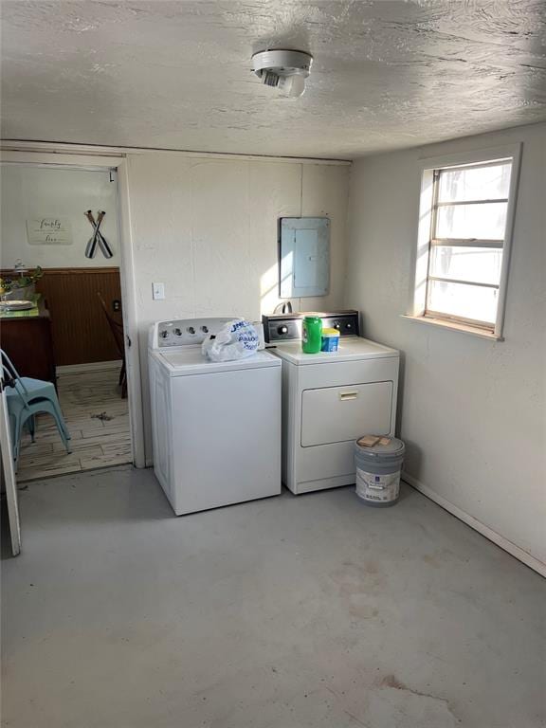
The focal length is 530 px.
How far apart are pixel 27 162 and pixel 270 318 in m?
1.76

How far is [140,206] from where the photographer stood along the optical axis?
3408 millimetres

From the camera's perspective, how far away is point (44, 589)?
2.48 metres

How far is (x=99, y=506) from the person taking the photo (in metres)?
3.24

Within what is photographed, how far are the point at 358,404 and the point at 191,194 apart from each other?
1759 millimetres

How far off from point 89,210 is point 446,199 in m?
4.20

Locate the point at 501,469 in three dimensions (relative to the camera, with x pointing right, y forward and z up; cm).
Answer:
(120, 280, -56)

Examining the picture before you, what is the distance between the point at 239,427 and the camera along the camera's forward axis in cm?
317

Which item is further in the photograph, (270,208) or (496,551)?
(270,208)

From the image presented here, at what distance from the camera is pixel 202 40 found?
4.49 feet

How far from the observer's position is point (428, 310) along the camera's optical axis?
342 cm

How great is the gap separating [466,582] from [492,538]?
433mm

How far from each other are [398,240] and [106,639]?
110 inches

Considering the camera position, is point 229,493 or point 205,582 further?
point 229,493

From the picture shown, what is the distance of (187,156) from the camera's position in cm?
345

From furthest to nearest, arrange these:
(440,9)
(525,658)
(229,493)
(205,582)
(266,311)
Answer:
(266,311)
(229,493)
(205,582)
(525,658)
(440,9)

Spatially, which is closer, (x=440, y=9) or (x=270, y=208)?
(x=440, y=9)

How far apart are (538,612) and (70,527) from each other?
7.90ft

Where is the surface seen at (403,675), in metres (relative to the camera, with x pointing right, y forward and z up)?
(0.49, 2.02, -1.18)

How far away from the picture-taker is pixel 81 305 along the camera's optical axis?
19.9 ft

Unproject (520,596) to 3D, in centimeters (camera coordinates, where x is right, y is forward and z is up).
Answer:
(114, 245, -107)

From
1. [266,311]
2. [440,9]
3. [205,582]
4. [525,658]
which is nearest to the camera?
[440,9]

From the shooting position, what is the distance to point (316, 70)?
64.1 inches
